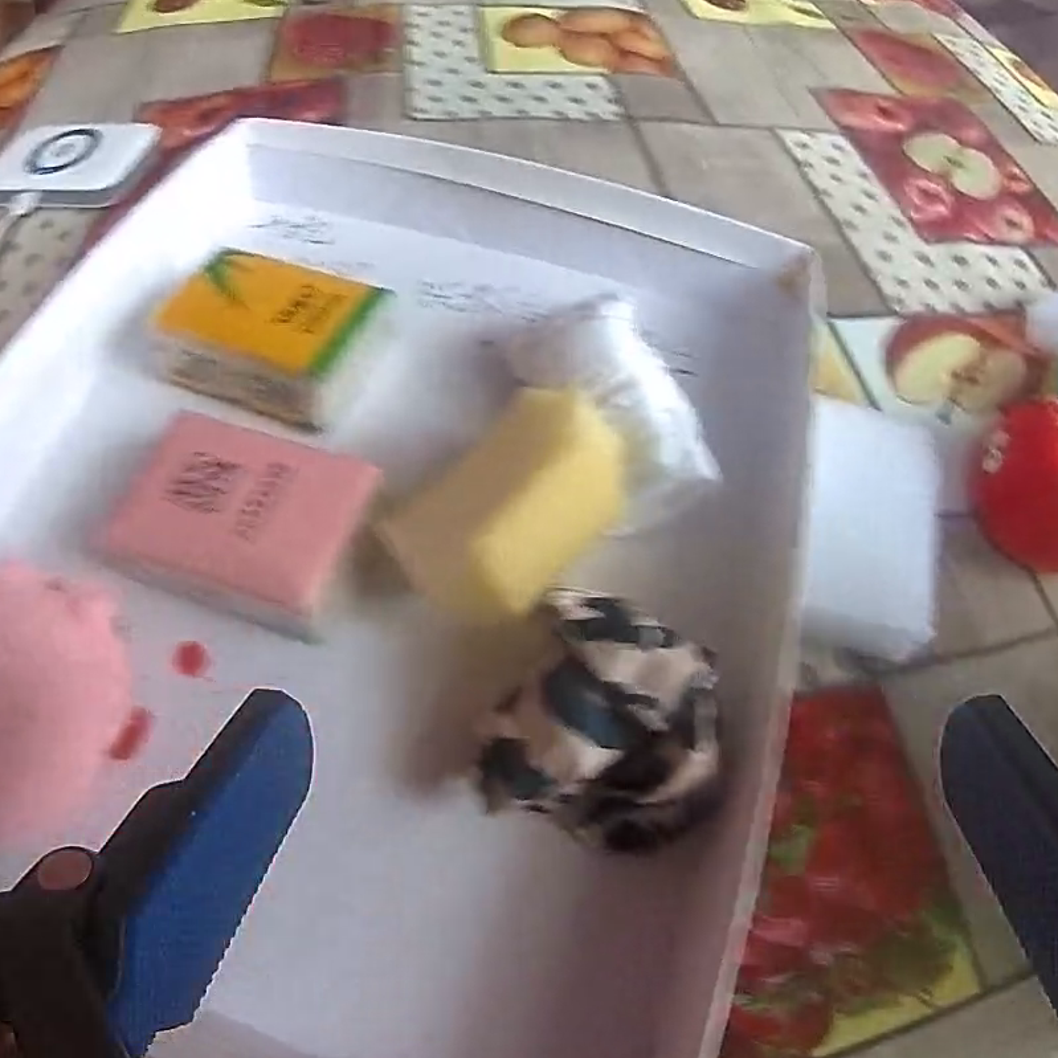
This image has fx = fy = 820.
Depth check: which is nearer the camera, the white bag @ <624, 387> or the yellow sponge @ <511, 503>?
1. the yellow sponge
2. the white bag
-> 1.
Which is closer to the camera if you compare the fruit-print cloth @ <902, 180> and the pink plush @ <17, 705>?
1. the fruit-print cloth
2. the pink plush
-> 2.
Seen from the camera, which is farther off, the white tray @ <776, 472> or the black-and-white cloth @ <601, 727>?
1. the black-and-white cloth
2. the white tray
-> 2.
How do the pink tissue pack @ <239, 513> and the yellow tissue pack @ <274, 323> compare, which is closer to the camera?
1. the yellow tissue pack
2. the pink tissue pack
-> 2.
What's the camera depth reading for the white foam block @ <875, 526>?
1. 47.7 cm
2. 25.5 cm
-> 2.
